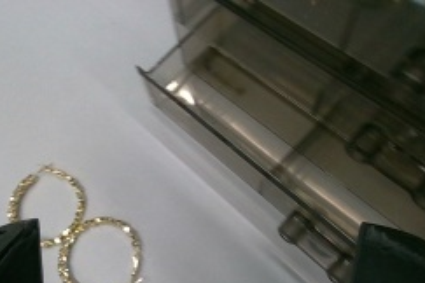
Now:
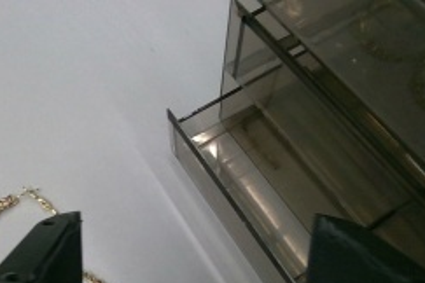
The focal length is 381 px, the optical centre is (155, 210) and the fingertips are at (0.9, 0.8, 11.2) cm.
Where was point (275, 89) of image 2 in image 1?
[223, 28]
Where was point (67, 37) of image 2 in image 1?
[39, 32]
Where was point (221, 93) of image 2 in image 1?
[178, 41]
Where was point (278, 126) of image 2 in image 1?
[238, 61]
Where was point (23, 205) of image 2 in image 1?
[43, 179]
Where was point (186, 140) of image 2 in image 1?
[161, 90]
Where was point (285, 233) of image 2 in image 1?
[264, 147]
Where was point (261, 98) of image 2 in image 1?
[214, 39]
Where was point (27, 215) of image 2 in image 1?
[48, 187]
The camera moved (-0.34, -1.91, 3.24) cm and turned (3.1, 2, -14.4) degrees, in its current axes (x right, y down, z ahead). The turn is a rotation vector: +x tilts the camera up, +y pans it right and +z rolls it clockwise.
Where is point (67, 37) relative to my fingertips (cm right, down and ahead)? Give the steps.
Match in image 1: (39, 32)
Lens distortion: small
Without the rotation = (39, 32) rotated by (-3.1, -2, 14.4) degrees = (72, 31)
Shift in y = 31 - 37 = -6 px, too small to triangulate
Depth by eye: about 21.0 cm
Right of the camera = (x - centre x) * depth / focal length = (67 - 155) * 21.0 / 381 = -4.9 cm
Down from the camera = (y - centre y) * depth / focal length = (37 - 210) * 21.0 / 381 = -9.5 cm
From the fingertips = (right, down, depth) - fingertips = (-4.9, -9.5, 21.0) - (0.9, 0.8, 11.2) = (-5.8, -10.3, 9.8) cm
Would closing now pinch that exact spot? no
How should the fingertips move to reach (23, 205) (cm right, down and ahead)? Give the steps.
Match in image 1: (43, 179)
Lens distortion: small
Without the rotation = (43, 179) rotated by (-3.1, -2, 14.4) degrees = (38, 171)
Shift in y = 171 - 205 = -34 px
Pixels from centre = 171 - 210 = -39 px
Depth = (focal length * move down - pixels from centre * move ahead) / shift = (381 * (-1.91) - (-39) * 3.24) / (-34) = (-727.71 - (-126.36)) / (-34) = -601.35 / (-34) = 17.7 cm
Right of the camera = (x - centre x) * depth / focal length = (23 - 155) * 17.7 / 381 = -6.1 cm
Down from the camera = (y - centre y) * depth / focal length = (205 - 210) * 17.7 / 381 = -0.2 cm
From the fingertips = (right, down, depth) - fingertips = (-6.1, -0.2, 17.7) - (0.9, 0.8, 11.2) = (-7.0, -1.0, 6.5) cm
Would closing now pinch that exact spot? no
